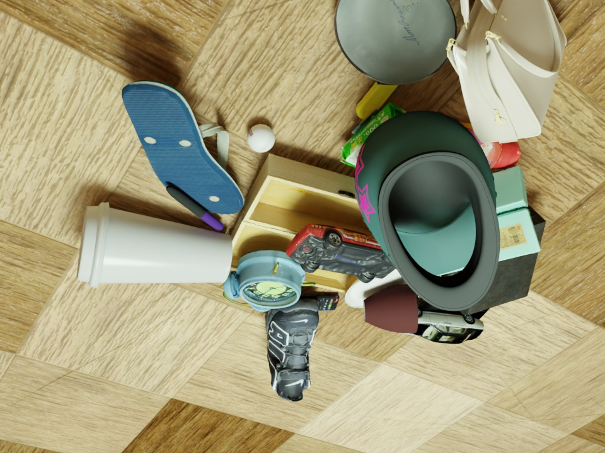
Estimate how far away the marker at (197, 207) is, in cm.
89.2
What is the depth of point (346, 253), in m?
0.881
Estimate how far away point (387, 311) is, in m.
0.997
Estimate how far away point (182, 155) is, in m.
0.780
